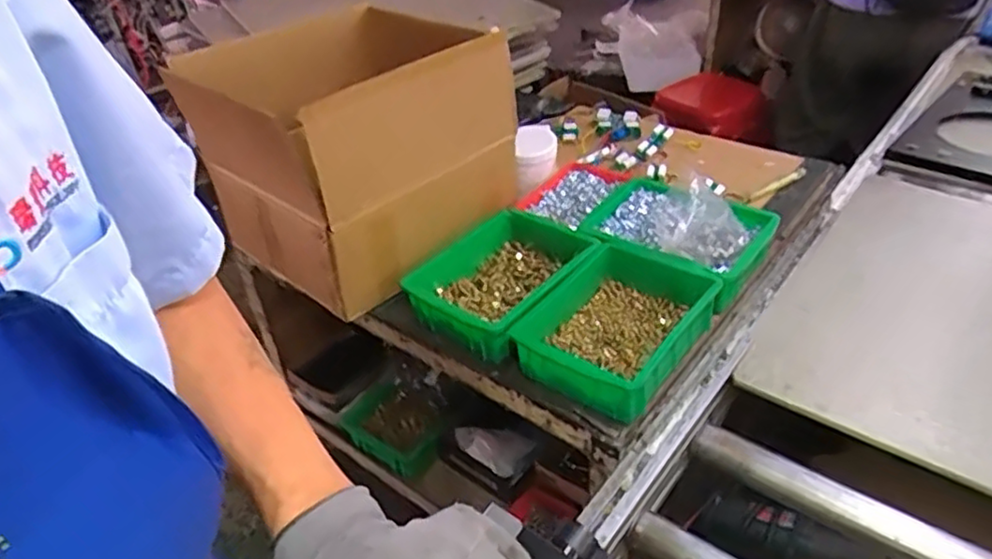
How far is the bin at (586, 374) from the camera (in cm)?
89.5
